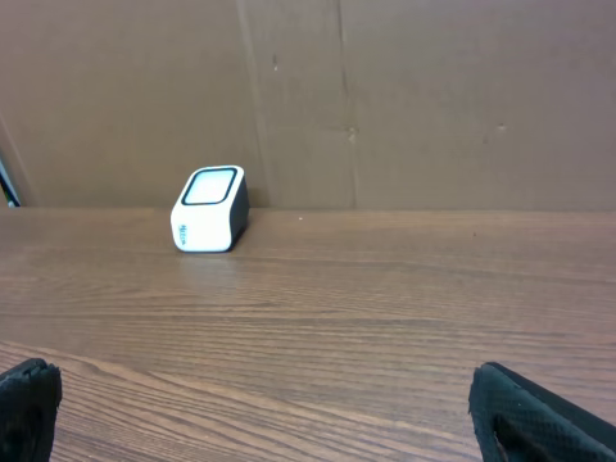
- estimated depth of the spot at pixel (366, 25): 0.54 m.
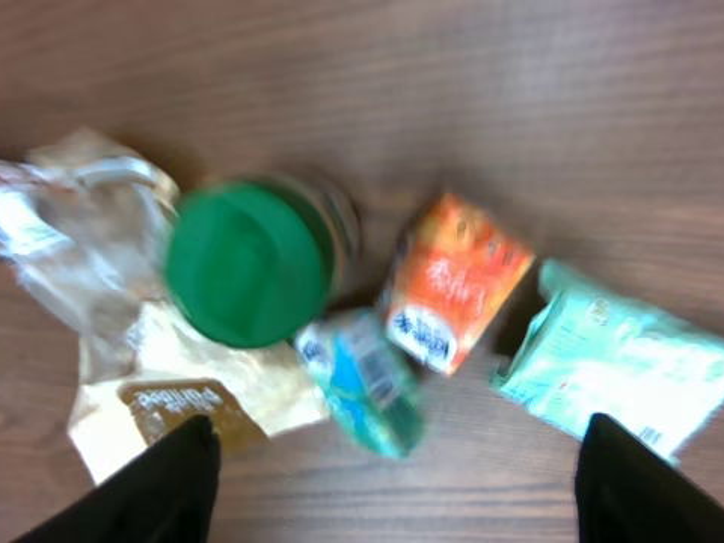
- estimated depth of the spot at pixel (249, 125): 0.25 m.
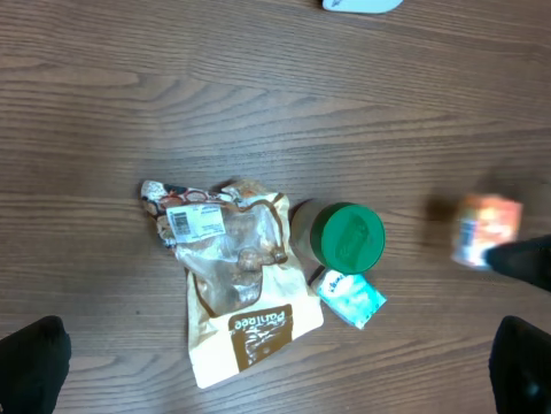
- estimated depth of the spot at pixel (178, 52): 0.37 m.
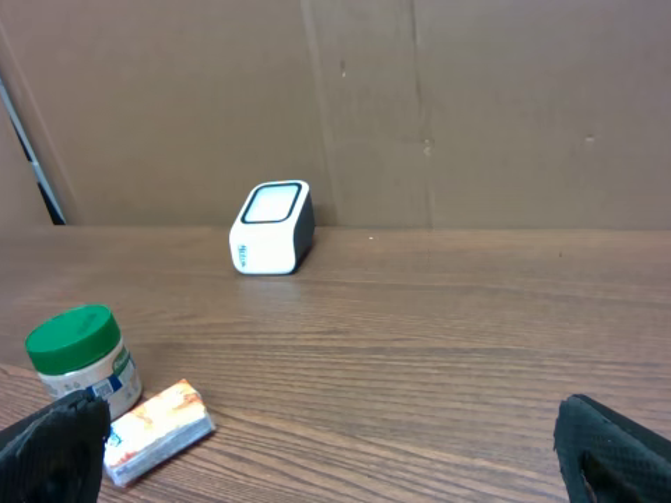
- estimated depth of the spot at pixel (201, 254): 0.69 m.
